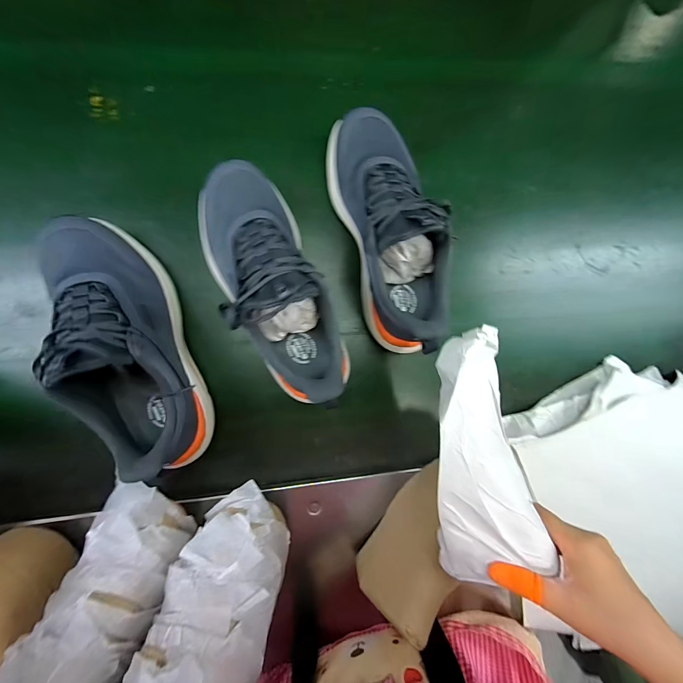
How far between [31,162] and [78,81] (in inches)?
4.99

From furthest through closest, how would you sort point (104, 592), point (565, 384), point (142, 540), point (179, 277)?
point (565, 384), point (179, 277), point (142, 540), point (104, 592)

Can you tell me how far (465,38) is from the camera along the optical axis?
527mm

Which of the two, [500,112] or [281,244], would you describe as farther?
[500,112]

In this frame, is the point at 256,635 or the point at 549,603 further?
the point at 256,635

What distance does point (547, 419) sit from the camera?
484 millimetres

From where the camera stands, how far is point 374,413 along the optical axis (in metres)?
0.50

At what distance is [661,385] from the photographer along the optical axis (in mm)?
501

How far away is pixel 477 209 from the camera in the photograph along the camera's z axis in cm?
52.4

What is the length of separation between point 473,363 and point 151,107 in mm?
541

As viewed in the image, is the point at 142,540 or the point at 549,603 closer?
the point at 549,603

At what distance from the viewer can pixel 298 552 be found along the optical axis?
54.2cm

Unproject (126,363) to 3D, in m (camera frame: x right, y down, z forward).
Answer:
(-0.206, 0.021, 0.321)

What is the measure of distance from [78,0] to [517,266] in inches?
27.98

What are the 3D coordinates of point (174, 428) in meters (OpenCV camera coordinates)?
(-0.176, 0.091, 0.353)

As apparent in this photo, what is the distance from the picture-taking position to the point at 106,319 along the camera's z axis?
0.35m

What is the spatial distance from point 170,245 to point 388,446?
416 millimetres

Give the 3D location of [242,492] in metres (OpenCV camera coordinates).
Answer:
(-0.111, 0.169, 0.377)

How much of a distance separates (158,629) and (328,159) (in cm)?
54.1

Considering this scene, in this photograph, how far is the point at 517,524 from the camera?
277 mm

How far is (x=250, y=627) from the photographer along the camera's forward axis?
307 millimetres

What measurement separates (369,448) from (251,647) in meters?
0.25

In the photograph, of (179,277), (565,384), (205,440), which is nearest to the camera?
(205,440)
